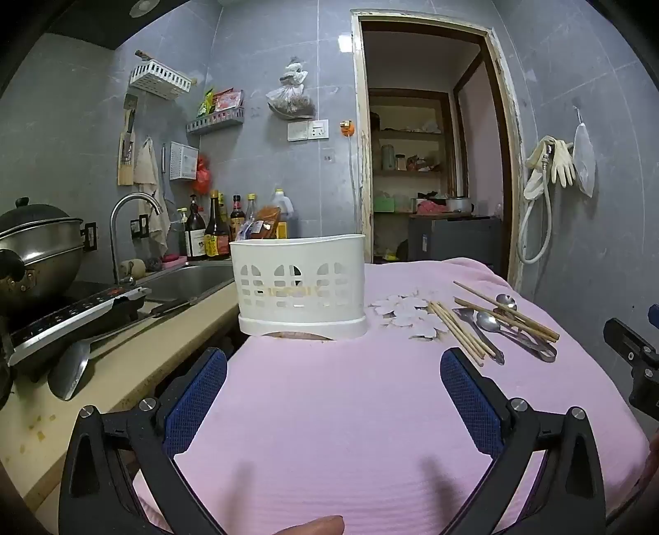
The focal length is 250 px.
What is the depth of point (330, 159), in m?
0.934
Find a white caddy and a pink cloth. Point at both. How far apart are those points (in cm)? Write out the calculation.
White caddy: pixel (300, 284), depth ≈ 30.8 cm
Pink cloth: pixel (337, 411), depth ≈ 19.1 cm
Difference across the image ≈ 11.3 cm
Depth difference = 30.8 − 19.1 = 11.7 cm
Distance = √(difference across the image² + depth difference²) = √(11.3² + 11.7²) = 16.3 cm
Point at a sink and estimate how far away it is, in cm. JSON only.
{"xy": [185, 281], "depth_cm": 79.9}
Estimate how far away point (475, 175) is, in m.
1.624
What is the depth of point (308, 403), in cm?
20.2
